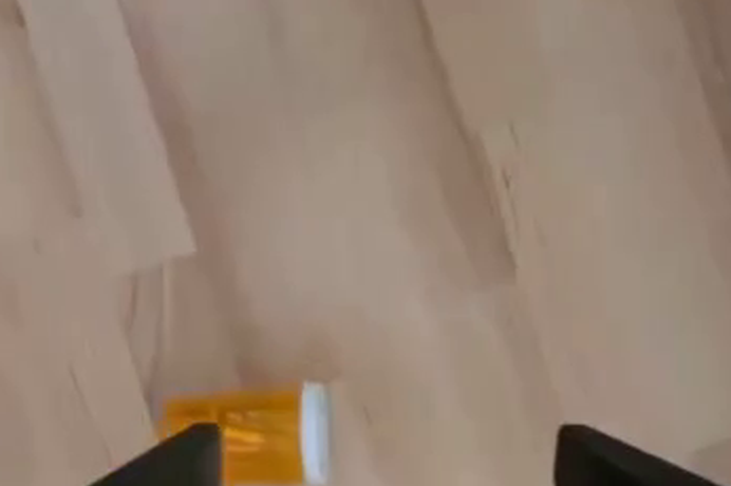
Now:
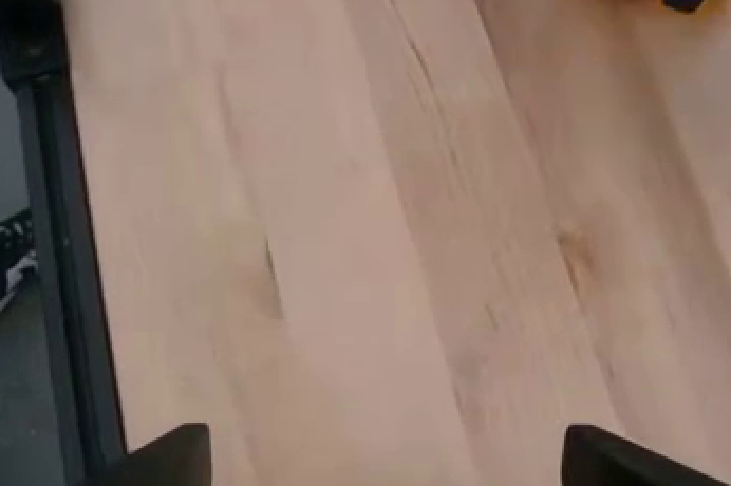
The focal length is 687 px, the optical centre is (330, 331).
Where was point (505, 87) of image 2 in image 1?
hidden
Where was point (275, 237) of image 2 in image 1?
out of view
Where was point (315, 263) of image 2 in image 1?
out of view
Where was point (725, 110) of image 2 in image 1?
out of view
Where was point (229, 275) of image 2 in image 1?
out of view
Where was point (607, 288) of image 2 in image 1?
out of view
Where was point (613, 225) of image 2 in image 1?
out of view
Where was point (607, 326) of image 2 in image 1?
out of view
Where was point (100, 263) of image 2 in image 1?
out of view
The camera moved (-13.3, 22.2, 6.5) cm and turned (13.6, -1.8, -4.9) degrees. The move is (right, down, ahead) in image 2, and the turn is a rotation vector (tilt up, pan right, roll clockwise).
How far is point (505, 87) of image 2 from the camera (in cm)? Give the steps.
Same point in image 1: hidden, so can't triangulate
Estimated depth ≈ 23.4 cm
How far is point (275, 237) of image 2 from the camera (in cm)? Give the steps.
Same point in image 1: out of view, so can't triangulate
Estimated depth ≈ 22.2 cm
